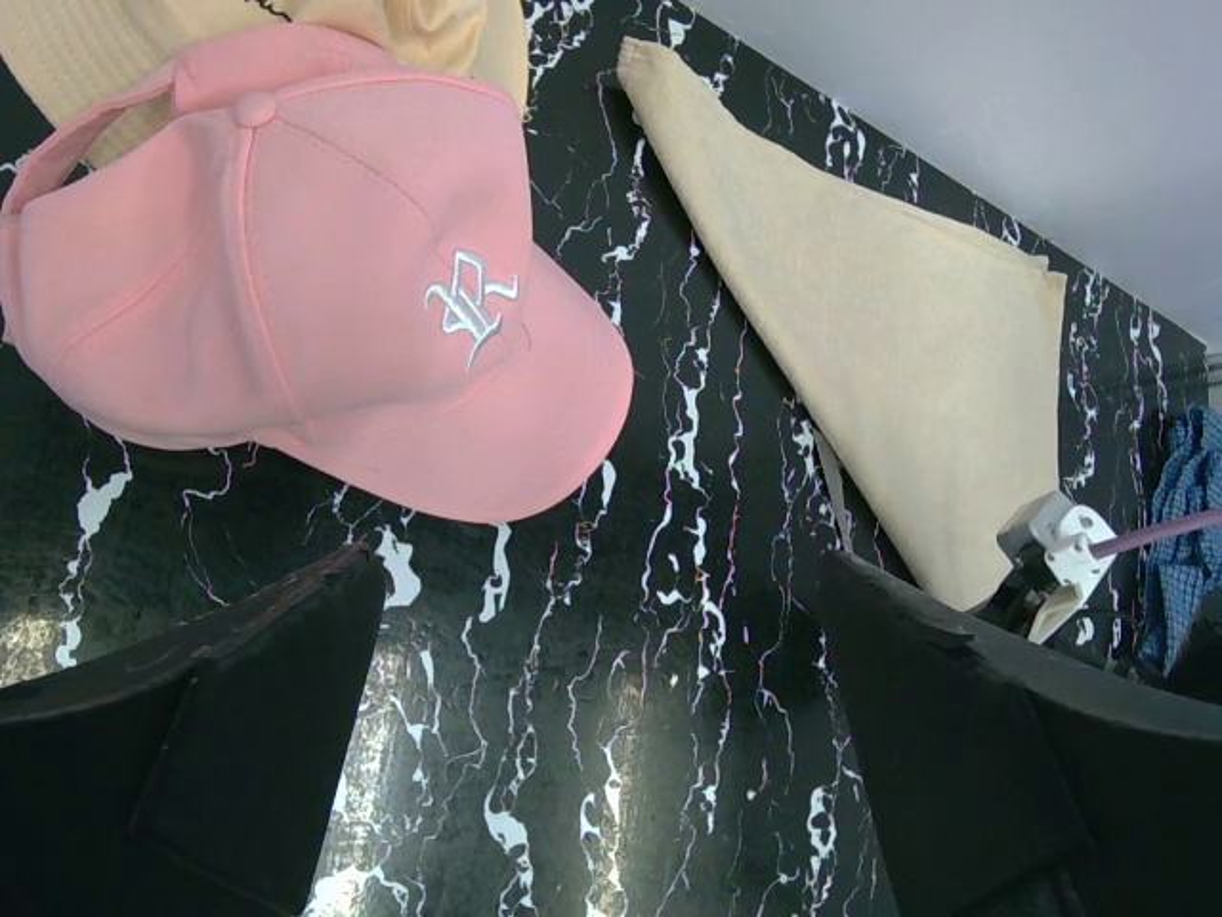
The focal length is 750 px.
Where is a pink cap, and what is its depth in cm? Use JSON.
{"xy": [308, 276], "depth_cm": 25.4}
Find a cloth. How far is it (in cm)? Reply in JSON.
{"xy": [909, 325], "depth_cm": 57.8}
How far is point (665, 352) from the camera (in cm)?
46.0
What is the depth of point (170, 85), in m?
0.286
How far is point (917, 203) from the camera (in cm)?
61.0
